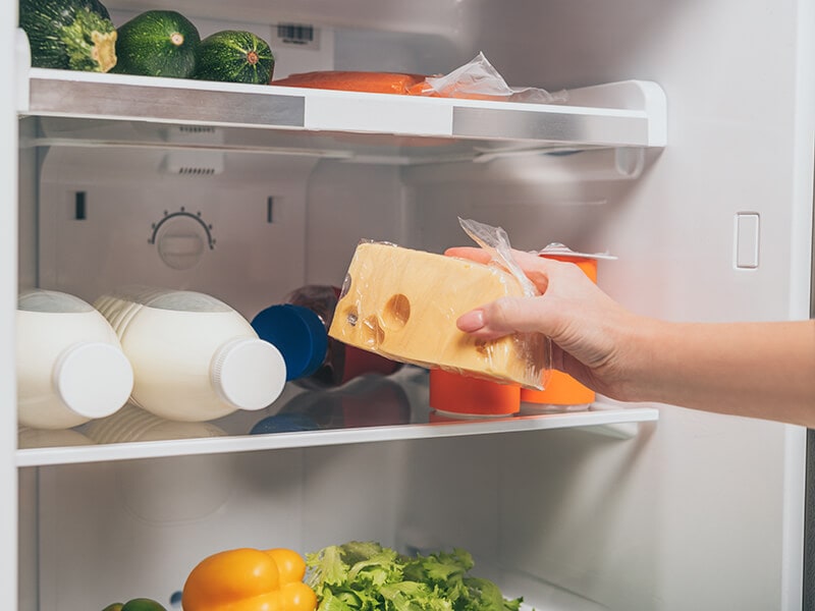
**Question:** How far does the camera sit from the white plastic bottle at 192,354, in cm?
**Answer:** It's roughly 91.6 centimeters from the lens.

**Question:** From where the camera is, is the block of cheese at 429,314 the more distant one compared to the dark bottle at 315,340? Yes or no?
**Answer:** no

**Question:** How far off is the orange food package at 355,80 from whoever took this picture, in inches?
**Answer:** Its depth is about 39.7 inches.

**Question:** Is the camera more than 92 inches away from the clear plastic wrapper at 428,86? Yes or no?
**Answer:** no

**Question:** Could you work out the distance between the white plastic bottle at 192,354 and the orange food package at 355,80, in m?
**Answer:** It comes to 0.216 meters.

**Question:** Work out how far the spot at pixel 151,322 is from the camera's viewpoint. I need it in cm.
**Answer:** Its depth is about 93.3 centimeters.

